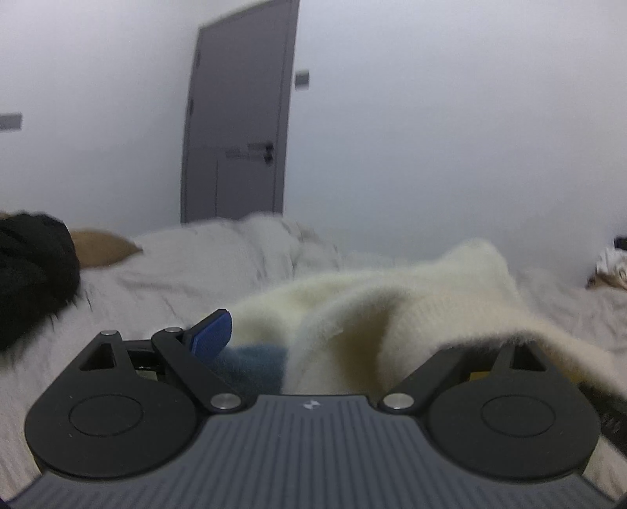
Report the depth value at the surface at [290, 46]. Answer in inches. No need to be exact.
The camera is 56 in from the surface at [290, 46].
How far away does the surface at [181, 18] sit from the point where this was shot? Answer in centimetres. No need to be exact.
Maybe 161 cm.
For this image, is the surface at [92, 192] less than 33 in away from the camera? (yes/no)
No
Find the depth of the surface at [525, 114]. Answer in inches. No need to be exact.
It's 35 in away.
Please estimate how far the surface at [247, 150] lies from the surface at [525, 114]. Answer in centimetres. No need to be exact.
About 153 cm.
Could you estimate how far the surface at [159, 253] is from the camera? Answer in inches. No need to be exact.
Around 26 in.
